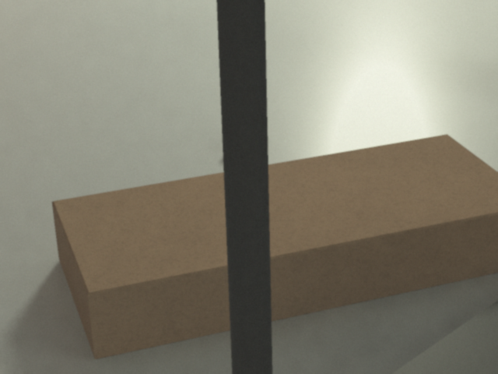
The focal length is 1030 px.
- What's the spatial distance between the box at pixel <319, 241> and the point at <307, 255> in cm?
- Looks like 1.0 centimeters.
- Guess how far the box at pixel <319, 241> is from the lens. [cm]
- The depth is 44.1 centimeters.
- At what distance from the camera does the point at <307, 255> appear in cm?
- Maybe 43.5 centimeters.
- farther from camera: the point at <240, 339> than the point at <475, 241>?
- no
